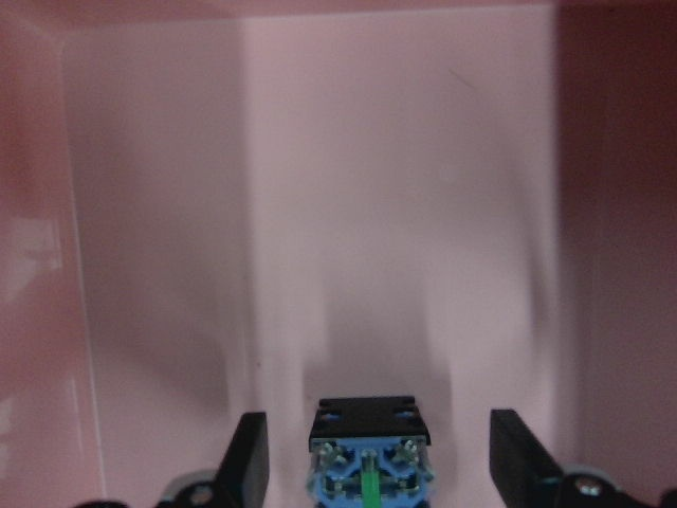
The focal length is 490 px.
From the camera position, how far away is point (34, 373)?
0.474 ft

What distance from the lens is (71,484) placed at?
0.160 metres

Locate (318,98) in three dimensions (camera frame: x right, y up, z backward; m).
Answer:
(-0.007, 0.050, -0.155)

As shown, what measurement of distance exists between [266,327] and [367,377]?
0.038m

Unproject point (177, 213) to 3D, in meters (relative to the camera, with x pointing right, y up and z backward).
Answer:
(-0.053, 0.014, -0.161)

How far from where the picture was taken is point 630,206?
156mm

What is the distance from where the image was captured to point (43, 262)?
0.493ft

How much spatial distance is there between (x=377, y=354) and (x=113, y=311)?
0.090m

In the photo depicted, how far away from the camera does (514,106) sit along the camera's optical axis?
0.154 m

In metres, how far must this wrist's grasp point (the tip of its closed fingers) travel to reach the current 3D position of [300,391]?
0.029

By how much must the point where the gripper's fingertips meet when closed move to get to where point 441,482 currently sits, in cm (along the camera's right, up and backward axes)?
(2.3, -2.1, -0.9)

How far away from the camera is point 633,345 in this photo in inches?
6.36

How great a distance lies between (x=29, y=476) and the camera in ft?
0.462

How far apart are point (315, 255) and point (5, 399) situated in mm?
96

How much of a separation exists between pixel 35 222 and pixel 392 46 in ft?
0.398

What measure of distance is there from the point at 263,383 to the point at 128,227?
2.71 inches

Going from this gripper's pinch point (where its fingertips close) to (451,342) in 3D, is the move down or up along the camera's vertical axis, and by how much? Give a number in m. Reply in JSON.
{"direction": "up", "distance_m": 0.029}

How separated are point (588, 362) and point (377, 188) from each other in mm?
91

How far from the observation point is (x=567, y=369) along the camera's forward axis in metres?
0.163

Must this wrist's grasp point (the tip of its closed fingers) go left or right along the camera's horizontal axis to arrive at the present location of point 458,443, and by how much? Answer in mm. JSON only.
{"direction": "right", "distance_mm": 28}

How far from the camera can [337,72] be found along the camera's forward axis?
15.4cm

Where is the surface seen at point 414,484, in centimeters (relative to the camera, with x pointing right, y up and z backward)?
(2.1, -6.6, -14.1)
